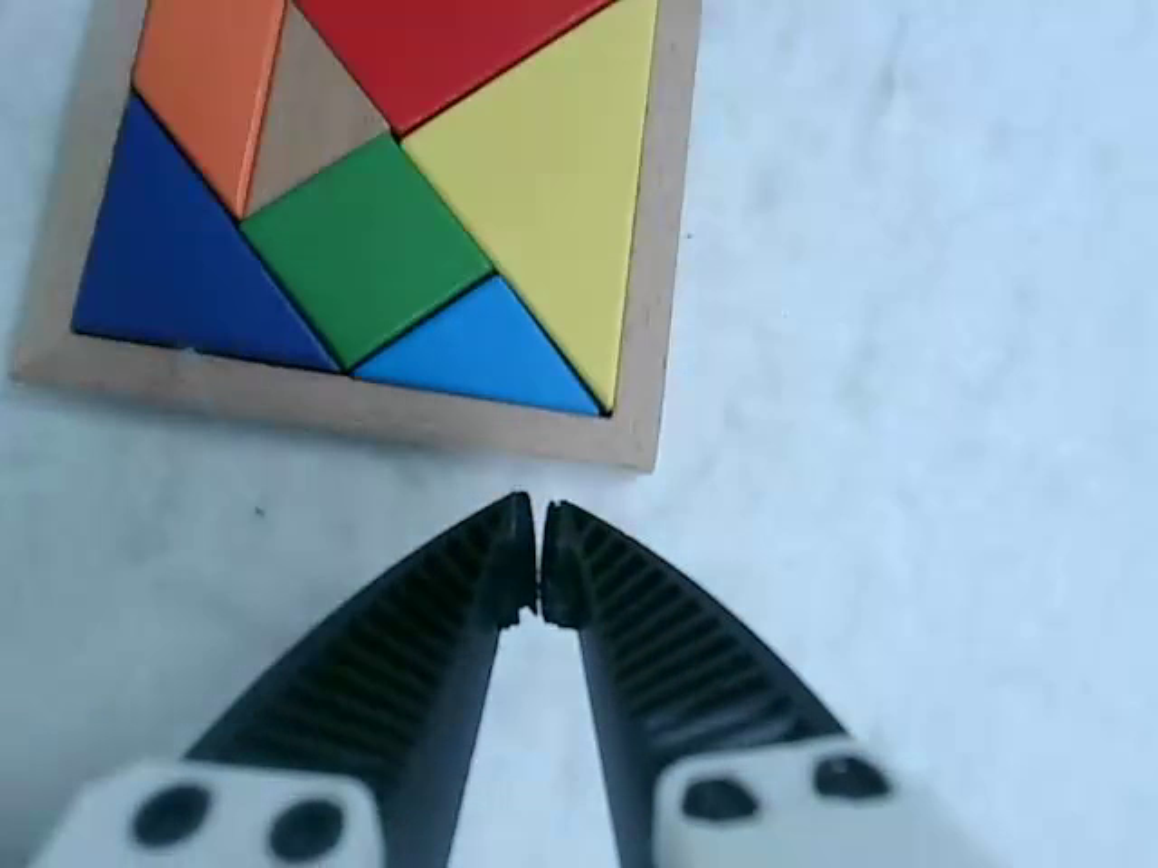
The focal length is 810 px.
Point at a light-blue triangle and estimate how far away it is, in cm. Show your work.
Location: (478, 348)
Opposite edges: (476, 396), (495, 276)
Size in pixels = sqrt((495 - 476)^2 + (396 - 276)^2) = 121 px
True size ≈ 2.5 cm
Depth = focal length * true size / size in pixels = 810 * 2.5 / 121 = 16.7 cm
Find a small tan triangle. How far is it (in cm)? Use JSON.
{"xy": [310, 129], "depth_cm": 16.6}
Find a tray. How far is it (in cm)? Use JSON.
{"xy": [389, 416], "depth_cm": 16.0}
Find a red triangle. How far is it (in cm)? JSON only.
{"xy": [436, 47], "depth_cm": 17.2}
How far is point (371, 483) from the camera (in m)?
0.159
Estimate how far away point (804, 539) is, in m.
0.167
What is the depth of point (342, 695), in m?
0.090
